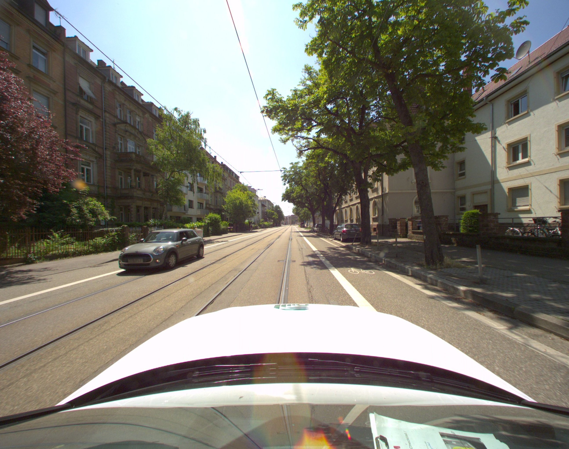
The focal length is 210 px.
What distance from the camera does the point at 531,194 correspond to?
13.1 metres

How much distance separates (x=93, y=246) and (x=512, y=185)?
26.5m

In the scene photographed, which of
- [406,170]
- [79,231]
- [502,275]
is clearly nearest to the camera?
[502,275]

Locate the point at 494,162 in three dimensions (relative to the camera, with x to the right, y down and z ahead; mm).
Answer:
(14937, -4365, 15429)

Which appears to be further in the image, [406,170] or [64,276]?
[406,170]

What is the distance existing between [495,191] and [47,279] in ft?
81.1

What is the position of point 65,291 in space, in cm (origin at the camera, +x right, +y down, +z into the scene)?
(-560, 168, 535)

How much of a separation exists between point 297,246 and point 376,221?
480 inches

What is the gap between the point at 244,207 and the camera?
4677 centimetres

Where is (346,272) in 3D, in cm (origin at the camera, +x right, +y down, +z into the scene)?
(182, 151, 665)

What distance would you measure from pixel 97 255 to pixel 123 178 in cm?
1345

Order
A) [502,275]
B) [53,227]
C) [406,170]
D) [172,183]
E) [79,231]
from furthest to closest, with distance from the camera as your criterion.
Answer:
[172,183] > [406,170] > [79,231] > [53,227] > [502,275]

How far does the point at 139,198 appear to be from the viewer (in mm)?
21261

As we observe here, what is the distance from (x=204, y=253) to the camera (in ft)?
35.2

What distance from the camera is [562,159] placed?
11.5 metres

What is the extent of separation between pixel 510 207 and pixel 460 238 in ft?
23.9

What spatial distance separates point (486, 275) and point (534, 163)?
13375mm

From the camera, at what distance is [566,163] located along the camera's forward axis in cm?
1139

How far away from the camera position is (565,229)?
22.3 ft

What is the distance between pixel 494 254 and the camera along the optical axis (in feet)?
25.9

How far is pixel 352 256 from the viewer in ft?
32.2

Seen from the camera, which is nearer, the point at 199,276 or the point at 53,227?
the point at 199,276

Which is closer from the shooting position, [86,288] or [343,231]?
[86,288]
